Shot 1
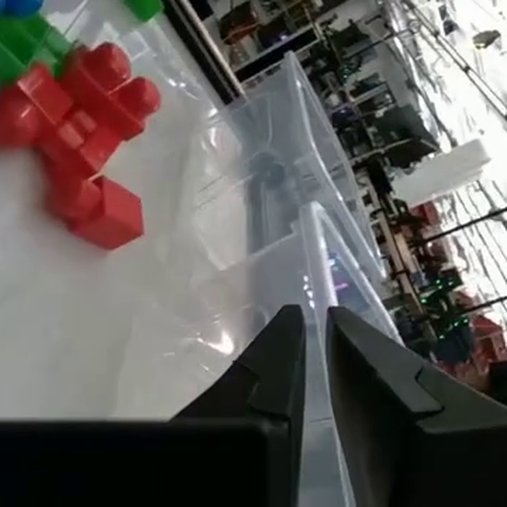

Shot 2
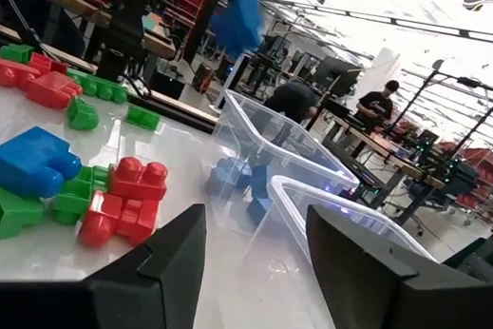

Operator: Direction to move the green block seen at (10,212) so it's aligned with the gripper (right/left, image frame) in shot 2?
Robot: Right.
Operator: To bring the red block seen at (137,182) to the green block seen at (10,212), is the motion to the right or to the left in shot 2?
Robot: Left.
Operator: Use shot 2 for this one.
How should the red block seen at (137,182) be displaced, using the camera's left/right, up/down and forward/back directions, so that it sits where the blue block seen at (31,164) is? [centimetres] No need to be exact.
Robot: Left by 7 centimeters, then up by 2 centimeters, then back by 9 centimeters.
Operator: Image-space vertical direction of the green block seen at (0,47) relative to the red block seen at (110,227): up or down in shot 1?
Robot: Up.
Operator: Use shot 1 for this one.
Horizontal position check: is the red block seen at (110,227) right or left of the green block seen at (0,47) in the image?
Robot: Right.
